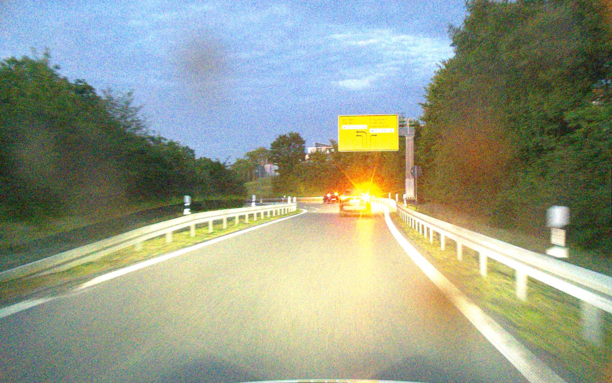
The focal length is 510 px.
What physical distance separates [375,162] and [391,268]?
6853 cm

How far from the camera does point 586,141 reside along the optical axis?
17.8 metres

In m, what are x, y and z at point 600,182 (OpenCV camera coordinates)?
(8.93, -0.18, 15.89)

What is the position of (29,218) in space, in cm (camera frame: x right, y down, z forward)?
(-837, 85, 1529)

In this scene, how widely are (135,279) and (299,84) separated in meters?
45.2

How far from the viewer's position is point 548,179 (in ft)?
61.8

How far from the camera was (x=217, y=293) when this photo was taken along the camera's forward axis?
7.41m

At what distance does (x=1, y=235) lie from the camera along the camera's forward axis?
1334 centimetres

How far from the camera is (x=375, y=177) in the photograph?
2957 inches

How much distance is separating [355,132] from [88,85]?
31470mm

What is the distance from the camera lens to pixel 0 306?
6.50m

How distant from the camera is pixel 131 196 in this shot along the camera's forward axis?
22.8 m

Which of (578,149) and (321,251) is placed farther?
(578,149)

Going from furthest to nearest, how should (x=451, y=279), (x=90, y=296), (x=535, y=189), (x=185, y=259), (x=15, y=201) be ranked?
1. (x=535, y=189)
2. (x=15, y=201)
3. (x=185, y=259)
4. (x=451, y=279)
5. (x=90, y=296)

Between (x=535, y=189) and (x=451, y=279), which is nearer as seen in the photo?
(x=451, y=279)

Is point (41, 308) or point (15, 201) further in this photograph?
point (15, 201)

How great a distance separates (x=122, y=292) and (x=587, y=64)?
838 inches

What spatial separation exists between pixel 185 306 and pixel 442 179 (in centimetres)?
3873

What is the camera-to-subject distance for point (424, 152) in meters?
52.1

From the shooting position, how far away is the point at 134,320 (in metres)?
5.89

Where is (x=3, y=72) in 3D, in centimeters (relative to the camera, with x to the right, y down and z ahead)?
(-3309, -1179, 5530)

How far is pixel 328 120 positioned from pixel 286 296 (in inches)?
1810

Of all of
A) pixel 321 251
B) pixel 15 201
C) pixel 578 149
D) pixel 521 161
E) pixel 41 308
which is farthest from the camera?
pixel 521 161
